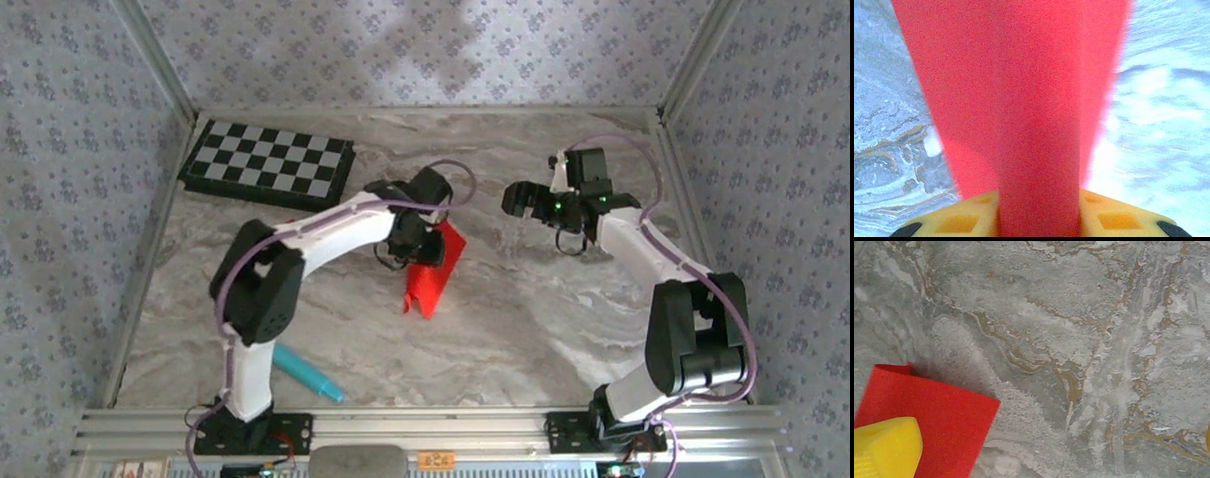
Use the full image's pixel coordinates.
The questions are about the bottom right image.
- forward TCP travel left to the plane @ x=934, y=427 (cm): 11.0
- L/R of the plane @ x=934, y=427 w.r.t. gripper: left
